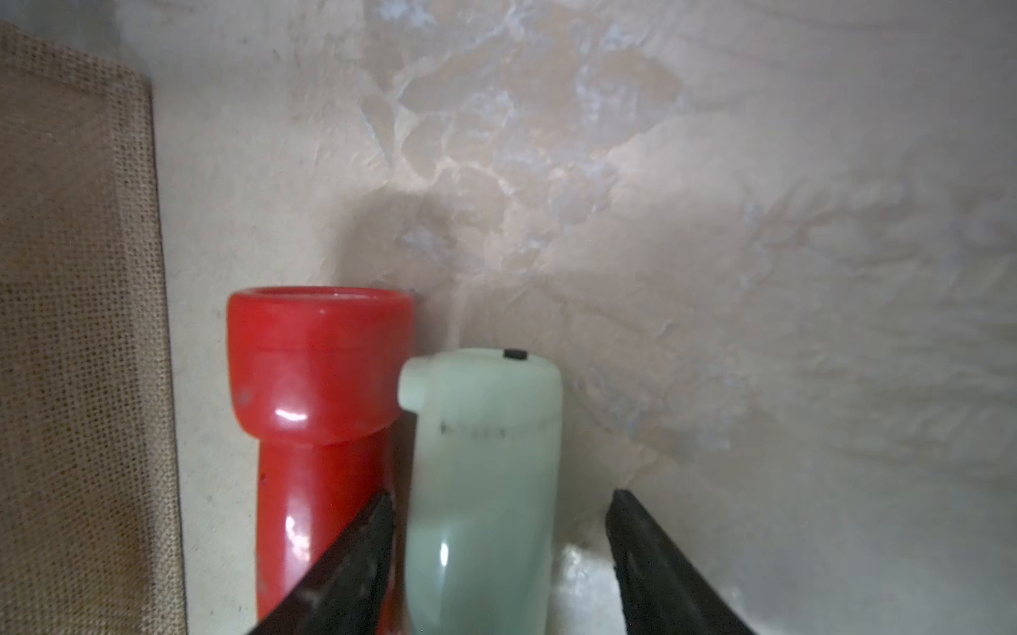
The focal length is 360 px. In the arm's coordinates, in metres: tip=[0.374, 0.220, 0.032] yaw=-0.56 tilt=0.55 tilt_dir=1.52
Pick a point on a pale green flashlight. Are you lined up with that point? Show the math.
Pale green flashlight: pixel (485, 441)
Where the gripper would land: (505, 518)
Offset right in the image ≈ 0.001 m
Offset up in the image ≈ 0.025 m
Image right, in the arm's axes = (cos(yaw), sin(yaw)) = (cos(-0.56), sin(-0.56)) = (0.847, -0.531)
Image up, in the arm's axes = (-sin(yaw), cos(yaw)) = (0.531, 0.847)
Move = offset right × image right + offset up × image up = 0.001 × (0.847, -0.531) + 0.025 × (0.531, 0.847) = (0.014, 0.021) m
New position = tip + move = (0.374, 0.220) + (0.014, 0.021) = (0.388, 0.241) m
Length of the move = √(0.014² + 0.021²) = 0.025 m
Lined up (within 0.02 m)? 0.025 ≥ 0.02, so no
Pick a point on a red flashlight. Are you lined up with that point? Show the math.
Red flashlight: pixel (318, 373)
Where the gripper would land: (505, 518)
Offset right in the image ≈ -0.038 m
Offset up in the image ≈ 0.038 m
Image right, in the arm's axes = (cos(yaw), sin(yaw)) = (cos(-0.56), sin(-0.56)) = (0.847, -0.531)
Image up, in the arm's axes = (-sin(yaw), cos(yaw)) = (0.531, 0.847)
Move = offset right × image right + offset up × image up = -0.038 × (0.847, -0.531) + 0.038 × (0.531, 0.847) = (-0.012, 0.052) m
New position = tip + move = (0.374, 0.220) + (-0.012, 0.052) = (0.362, 0.272) m
Length of the move = √((-0.012)² + 0.052²) = 0.053 m
Lined up (within 0.02 m)? 0.053 ≥ 0.02, so no
